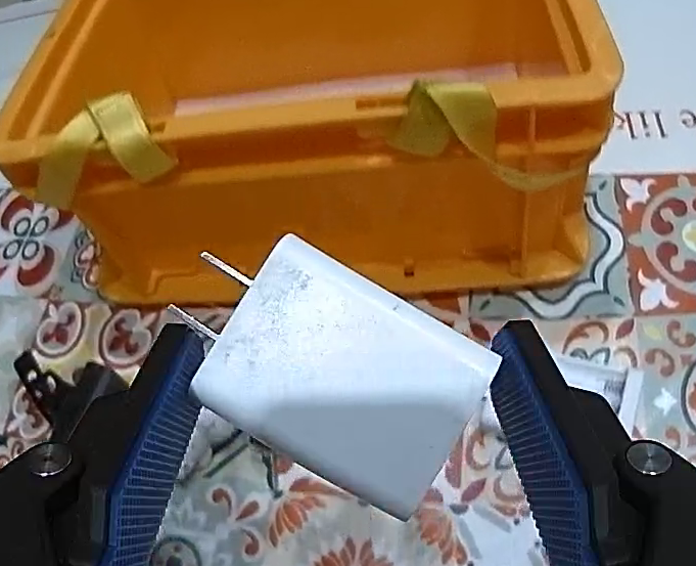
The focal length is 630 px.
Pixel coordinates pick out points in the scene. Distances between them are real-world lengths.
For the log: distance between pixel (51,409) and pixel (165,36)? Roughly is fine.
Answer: Roughly 0.26 meters.
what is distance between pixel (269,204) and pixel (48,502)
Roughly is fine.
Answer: Looks like 0.23 meters.
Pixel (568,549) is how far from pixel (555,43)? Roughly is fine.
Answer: About 0.25 meters, straight-line.
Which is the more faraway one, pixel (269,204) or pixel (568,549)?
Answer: Pixel (269,204) is further away.
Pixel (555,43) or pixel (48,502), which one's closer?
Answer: Pixel (48,502).
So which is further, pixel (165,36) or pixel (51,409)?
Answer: Pixel (165,36) is deeper.
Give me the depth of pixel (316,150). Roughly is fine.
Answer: About 0.26 meters from the camera.
